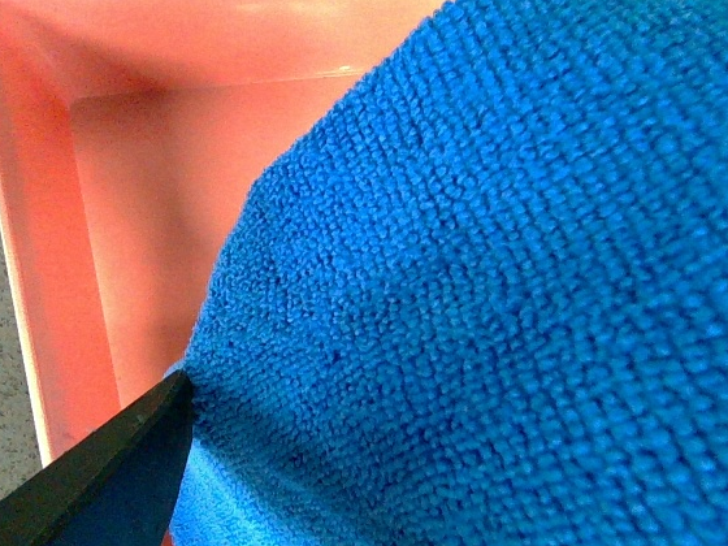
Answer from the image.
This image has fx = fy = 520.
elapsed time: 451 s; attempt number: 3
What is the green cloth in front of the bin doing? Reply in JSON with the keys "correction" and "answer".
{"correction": "The cloth is blue, not green.", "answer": "It hangs close to the camera and covers much of the view of the bin."}
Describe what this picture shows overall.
A blue terry-like cloth fills much of the view, very close to the camera. Behind it is an open salmon-orange bin with a smooth inside, and a strip of speckled grey surface shows at the left edge. A dark gripper part reaches in from the lower left and meets the cloth.
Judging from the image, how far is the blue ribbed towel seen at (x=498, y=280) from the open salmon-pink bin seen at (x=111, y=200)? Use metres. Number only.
0.287
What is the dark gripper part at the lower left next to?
It is right next to the edge of the blue cloth, touching it.
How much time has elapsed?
The elapsed time is 451 s.
